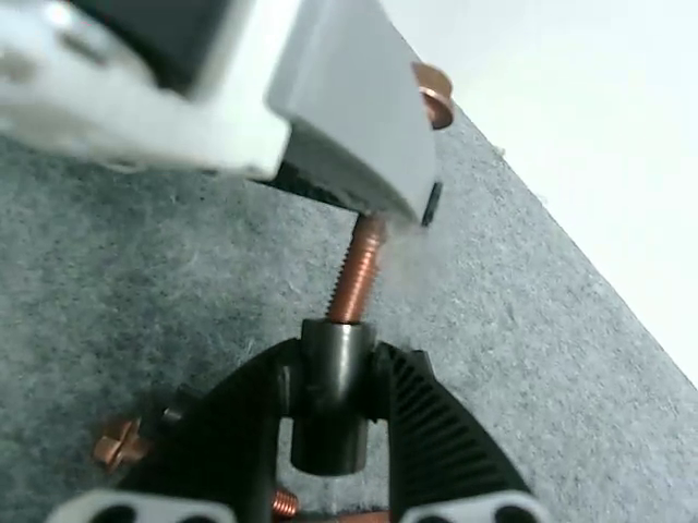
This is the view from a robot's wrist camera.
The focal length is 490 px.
**How long would a straight line from the black sleeve at x=331, y=394 to point x=664, y=252 be, in m?**
0.386

**camera to point x=599, y=161 longer than camera to the black sleeve at x=331, y=394? (Y/N)**
Y

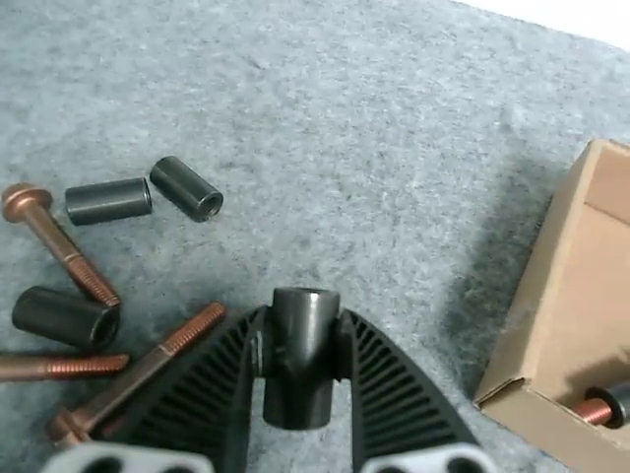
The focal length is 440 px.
**How long would a straight line from the black sleeve at x=300, y=385 to point x=35, y=322 be, in m?**
0.111

**camera to point x=190, y=457 longer than camera to the black sleeve at x=300, y=385? (Y/N)**
N

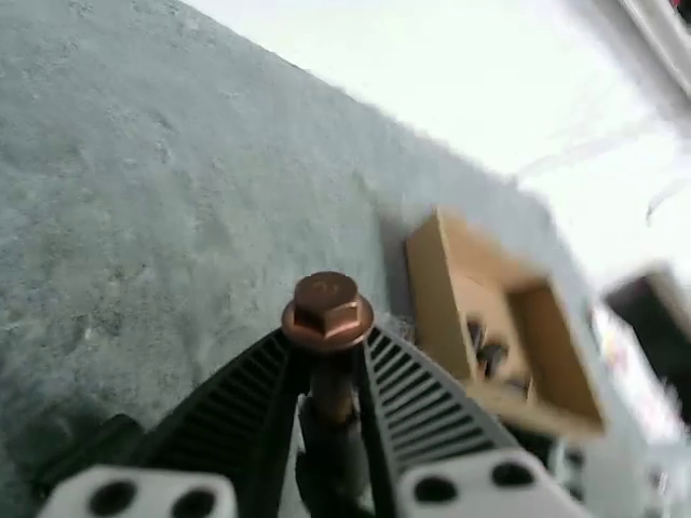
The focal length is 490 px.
**How long would a straight line from point x=26, y=400 to the copper bolt at x=327, y=307 be, in m?**
0.121

**camera to point x=172, y=228 longer than camera to the copper bolt at x=327, y=307? (Y/N)**
Y

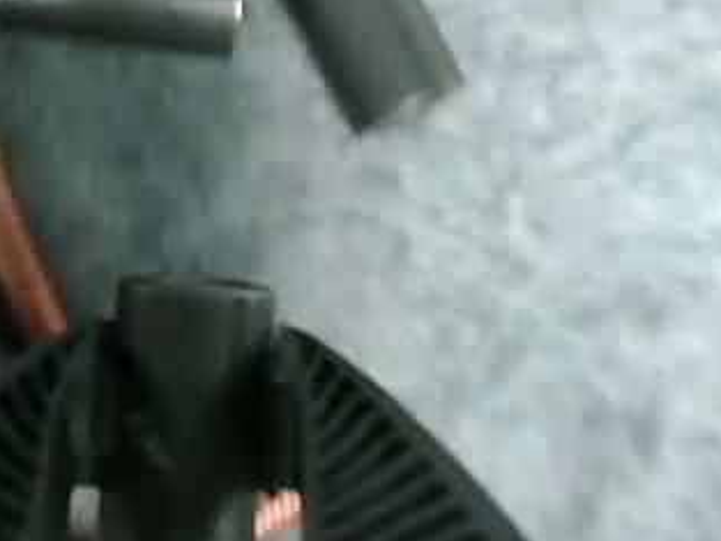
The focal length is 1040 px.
**How long would a straight line from the dark sleeve at x=180, y=443 to point x=378, y=180 be, in m?**
0.058

**camera to the dark sleeve at x=180, y=443 longer than camera to point x=431, y=353? (Y/N)**
N

